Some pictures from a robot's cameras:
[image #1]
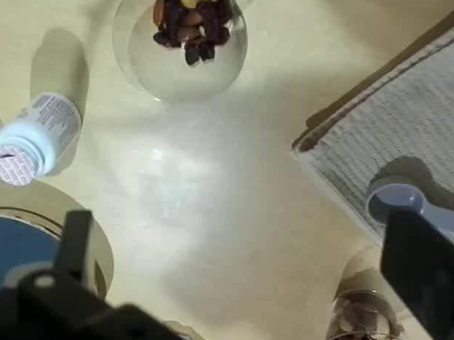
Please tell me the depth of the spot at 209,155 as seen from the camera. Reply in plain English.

As far as I can tell, the spot at 209,155 is 46.4cm from the camera.

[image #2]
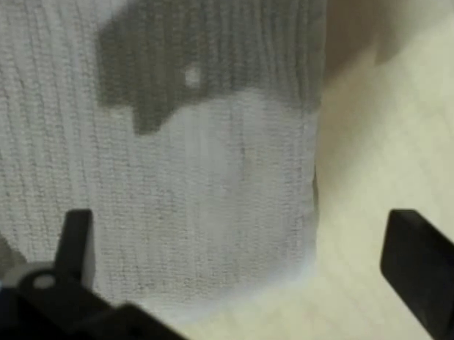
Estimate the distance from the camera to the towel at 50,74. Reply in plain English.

The camera sees the towel at 50,74 at a depth of 18.1cm.

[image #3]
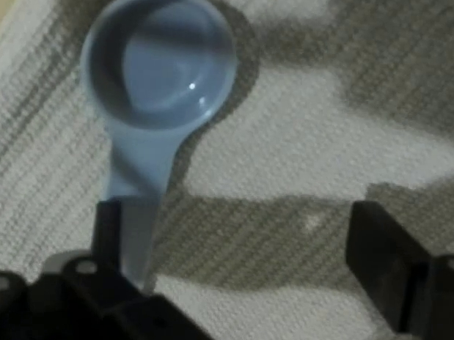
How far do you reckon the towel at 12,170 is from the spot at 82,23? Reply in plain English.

distance from the towel at 12,170 to the spot at 82,23 is roughly 5.1cm

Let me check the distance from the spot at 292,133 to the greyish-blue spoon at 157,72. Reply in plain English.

The Euclidean distance from the spot at 292,133 to the greyish-blue spoon at 157,72 measures 5.0cm.

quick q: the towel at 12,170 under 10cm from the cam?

No

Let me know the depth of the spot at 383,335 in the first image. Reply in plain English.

The distance from the camera to the spot at 383,335 in the first image is 49.5cm.

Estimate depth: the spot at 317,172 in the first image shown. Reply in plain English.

Along the camera's viewing axis, the spot at 317,172 in the first image shown is 43.0cm out.

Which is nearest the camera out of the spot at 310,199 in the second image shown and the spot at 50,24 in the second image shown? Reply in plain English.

Of the spot at 310,199 in the second image shown and the spot at 50,24 in the second image shown, the one in front from the camera's view is the spot at 50,24 in the second image shown.

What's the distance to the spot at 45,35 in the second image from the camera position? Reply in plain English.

From the lens, the spot at 45,35 in the second image is about 17.5cm away.

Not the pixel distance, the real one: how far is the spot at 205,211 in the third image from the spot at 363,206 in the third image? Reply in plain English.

The direct distance between the spot at 205,211 in the third image and the spot at 363,206 in the third image works out to 5.0cm.

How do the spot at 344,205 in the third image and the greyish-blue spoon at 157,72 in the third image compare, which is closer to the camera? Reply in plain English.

Comparing how far the spot at 344,205 in the third image and the greyish-blue spoon at 157,72 in the third image are from the camera, the nearer is the greyish-blue spoon at 157,72 in the third image.

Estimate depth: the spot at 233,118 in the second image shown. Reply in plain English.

The distance from the camera to the spot at 233,118 in the second image shown is 22.1cm.

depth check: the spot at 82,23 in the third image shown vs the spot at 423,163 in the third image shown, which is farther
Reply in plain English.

When the spot at 82,23 in the third image shown and the spot at 423,163 in the third image shown are compared by camera distance, the farther is the spot at 423,163 in the third image shown.

